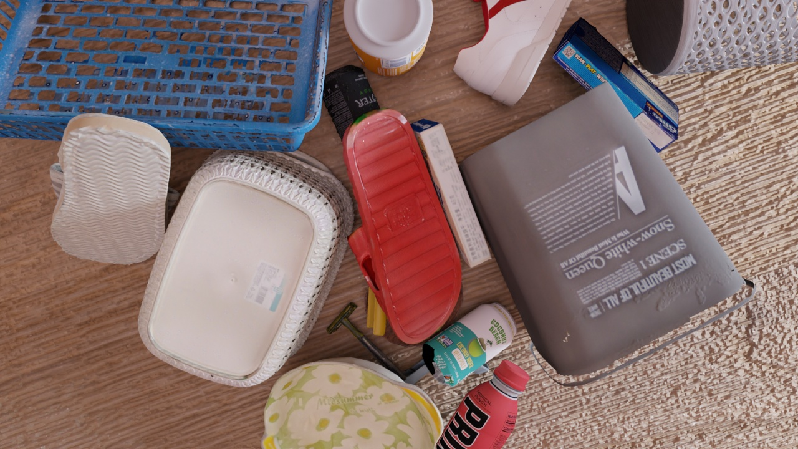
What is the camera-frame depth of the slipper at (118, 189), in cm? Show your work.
Edges: (108, 114), (109, 263)
Actual size across the view ~ 14.3 cm
Size in the image = sqrt((109 - 108)**2 + (263 - 114)**2) = 149 px
Focal length ~ 570 px
Depth = focal length * actual size / size in the image = 570 * 14.3 / 149 = 54.7 cm
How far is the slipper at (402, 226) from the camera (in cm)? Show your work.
Edges: (355, 122), (435, 334)
Actual size across the view ~ 23.3 cm
Size in the image = sqrt((435 - 355)**2 + (334 - 122)**2) = 227 px
Depth = focal length * actual size / size in the image = 570 * 23.3 / 227 = 58.5 cm
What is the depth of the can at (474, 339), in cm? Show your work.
Edges: (429, 372), (510, 314)
Actual size across the view ~ 10.9 cm
Size in the image = sqrt((510 - 429)**2 + (372 - 314)**2) = 100 px
Depth = focal length * actual size / size in the image = 570 * 10.9 / 100 = 62.1 cm
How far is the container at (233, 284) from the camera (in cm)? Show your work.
Edges: (297, 151), (206, 378)
Actual size across the view ~ 25.3 cm
Size in the image = sqrt((297 - 206)**2 + (378 - 151)**2) = 245 px
Depth = focal length * actual size / size in the image = 570 * 25.3 / 245 = 58.9 cm
